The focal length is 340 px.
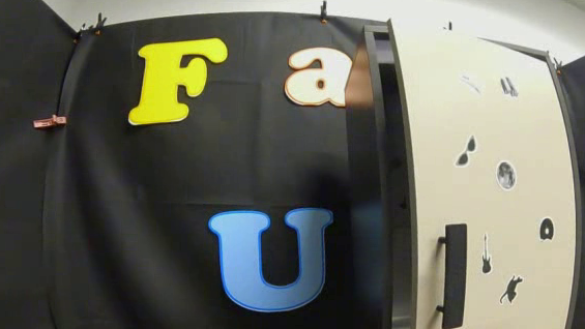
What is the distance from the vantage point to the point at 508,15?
46.42 inches

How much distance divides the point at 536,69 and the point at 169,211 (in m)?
0.918

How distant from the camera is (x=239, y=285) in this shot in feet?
2.593

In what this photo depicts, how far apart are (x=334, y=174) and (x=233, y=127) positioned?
12.21 inches

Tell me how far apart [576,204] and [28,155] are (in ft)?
3.991

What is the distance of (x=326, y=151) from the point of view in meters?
0.893

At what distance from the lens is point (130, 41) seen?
922 millimetres

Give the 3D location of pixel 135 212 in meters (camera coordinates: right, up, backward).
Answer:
(-0.418, -0.131, -0.797)

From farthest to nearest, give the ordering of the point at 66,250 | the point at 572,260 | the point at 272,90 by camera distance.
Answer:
the point at 272,90
the point at 66,250
the point at 572,260

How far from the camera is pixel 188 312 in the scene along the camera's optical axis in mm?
750

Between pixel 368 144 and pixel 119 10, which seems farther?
pixel 119 10

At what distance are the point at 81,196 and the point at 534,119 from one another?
1.048m

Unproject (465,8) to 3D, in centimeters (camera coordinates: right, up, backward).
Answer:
(72.6, 80.8, -115.1)

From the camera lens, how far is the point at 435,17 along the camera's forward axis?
111.3cm

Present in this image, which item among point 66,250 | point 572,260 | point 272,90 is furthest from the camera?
point 272,90

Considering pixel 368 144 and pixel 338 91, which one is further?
pixel 338 91

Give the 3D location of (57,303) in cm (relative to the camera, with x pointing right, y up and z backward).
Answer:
(-62.6, -37.9, -63.0)

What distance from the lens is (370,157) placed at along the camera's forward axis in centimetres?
53.2

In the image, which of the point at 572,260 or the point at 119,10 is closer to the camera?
the point at 572,260

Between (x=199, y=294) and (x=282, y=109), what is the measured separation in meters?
0.612

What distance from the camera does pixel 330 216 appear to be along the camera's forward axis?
85.0cm

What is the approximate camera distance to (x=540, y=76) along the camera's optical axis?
1.540 feet

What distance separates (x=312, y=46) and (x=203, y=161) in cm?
52.4
